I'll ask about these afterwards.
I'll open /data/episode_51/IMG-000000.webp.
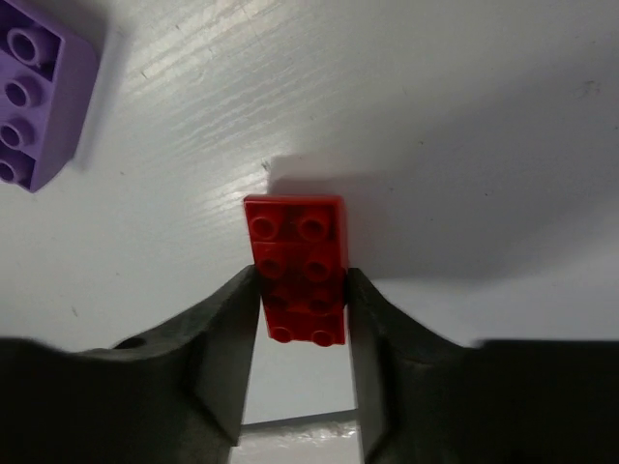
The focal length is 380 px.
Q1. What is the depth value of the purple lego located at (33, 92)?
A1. Approx. 11.6 cm

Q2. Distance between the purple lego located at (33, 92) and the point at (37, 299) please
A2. Approx. 13.7 cm

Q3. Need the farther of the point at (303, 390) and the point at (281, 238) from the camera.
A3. The point at (303, 390)

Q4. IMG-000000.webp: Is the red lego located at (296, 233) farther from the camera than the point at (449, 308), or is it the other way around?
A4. The point at (449, 308)

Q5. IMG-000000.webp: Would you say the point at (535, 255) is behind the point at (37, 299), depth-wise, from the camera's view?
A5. No

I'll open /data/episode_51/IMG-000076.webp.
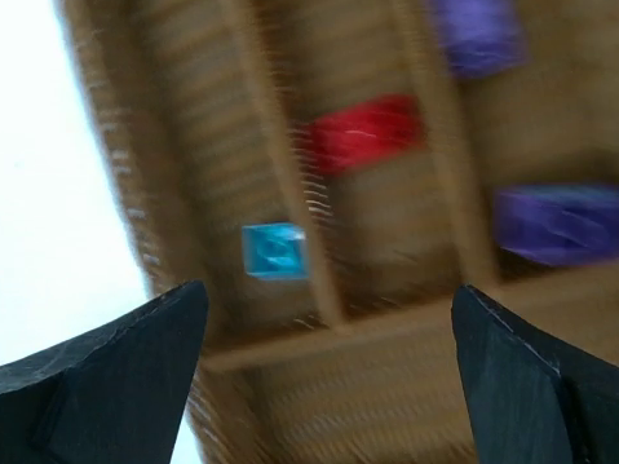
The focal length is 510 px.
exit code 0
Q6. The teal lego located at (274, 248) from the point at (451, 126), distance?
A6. Approx. 13.1 cm

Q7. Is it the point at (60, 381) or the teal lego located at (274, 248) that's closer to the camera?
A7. The point at (60, 381)

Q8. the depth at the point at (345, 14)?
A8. Approx. 30.7 cm

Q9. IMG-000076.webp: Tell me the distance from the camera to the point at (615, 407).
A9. Approx. 6.0 cm

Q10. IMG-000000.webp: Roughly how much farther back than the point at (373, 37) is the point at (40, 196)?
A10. Approx. 5.7 cm

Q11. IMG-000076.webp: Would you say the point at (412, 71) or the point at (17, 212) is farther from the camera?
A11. The point at (17, 212)

